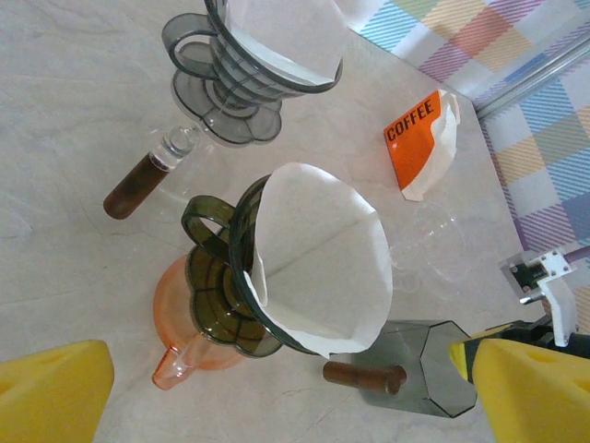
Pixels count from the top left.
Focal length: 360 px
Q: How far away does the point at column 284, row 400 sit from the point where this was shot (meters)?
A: 0.335m
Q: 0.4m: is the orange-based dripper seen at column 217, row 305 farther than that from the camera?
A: No
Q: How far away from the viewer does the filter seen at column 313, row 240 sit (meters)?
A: 0.241m
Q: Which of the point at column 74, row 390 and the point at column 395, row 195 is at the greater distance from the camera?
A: The point at column 395, row 195
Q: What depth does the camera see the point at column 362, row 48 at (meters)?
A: 0.683m
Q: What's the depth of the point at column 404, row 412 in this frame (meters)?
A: 0.406m
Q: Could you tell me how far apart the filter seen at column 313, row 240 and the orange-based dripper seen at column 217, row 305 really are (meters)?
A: 0.077m
